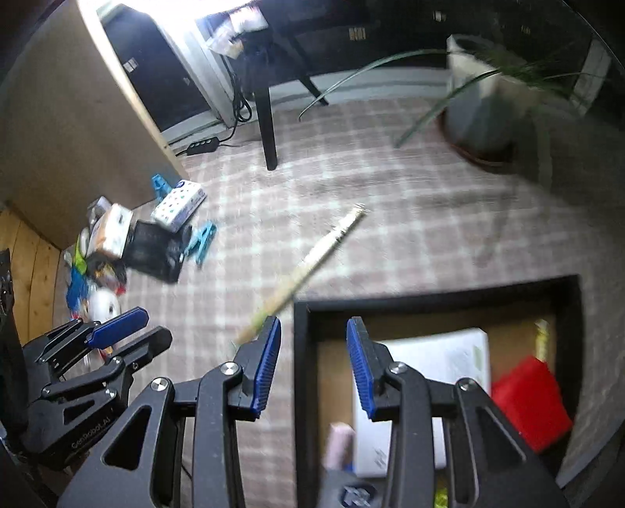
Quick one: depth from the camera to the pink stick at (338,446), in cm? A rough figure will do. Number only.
17
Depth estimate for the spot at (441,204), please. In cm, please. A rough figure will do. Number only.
24
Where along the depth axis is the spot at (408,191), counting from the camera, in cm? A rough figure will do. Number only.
26
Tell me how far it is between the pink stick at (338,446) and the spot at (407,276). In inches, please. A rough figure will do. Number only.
7
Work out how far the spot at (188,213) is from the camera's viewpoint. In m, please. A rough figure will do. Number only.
0.30
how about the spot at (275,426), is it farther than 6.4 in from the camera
Yep
